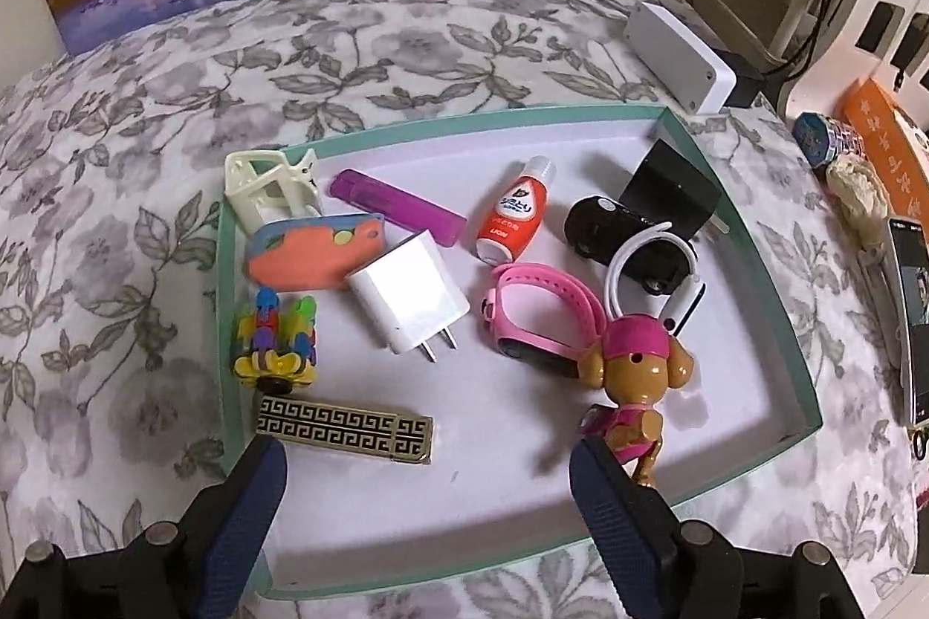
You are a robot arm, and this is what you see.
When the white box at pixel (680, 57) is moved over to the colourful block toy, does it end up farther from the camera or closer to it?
Closer.
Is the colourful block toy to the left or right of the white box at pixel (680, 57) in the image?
Left.
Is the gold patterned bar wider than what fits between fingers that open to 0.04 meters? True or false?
False.
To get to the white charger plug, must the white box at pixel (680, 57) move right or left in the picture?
Left.
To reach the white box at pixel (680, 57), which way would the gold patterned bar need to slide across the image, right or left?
Right.
